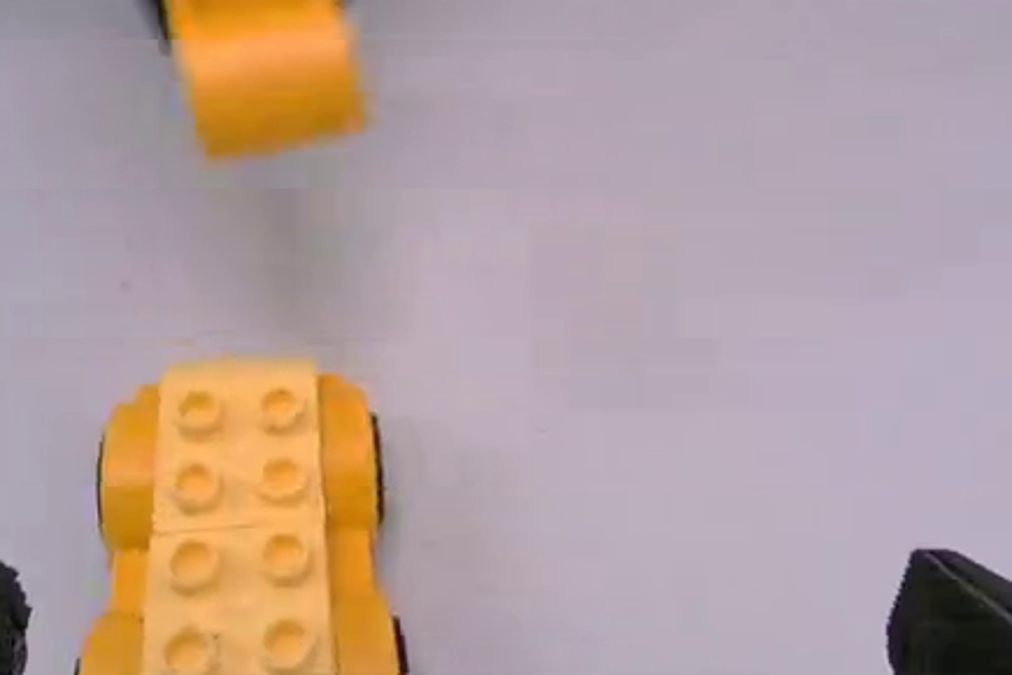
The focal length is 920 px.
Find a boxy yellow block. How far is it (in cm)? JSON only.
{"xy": [261, 36], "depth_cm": 17.2}
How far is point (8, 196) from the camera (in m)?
0.269
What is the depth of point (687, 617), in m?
0.208
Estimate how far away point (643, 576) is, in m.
0.214
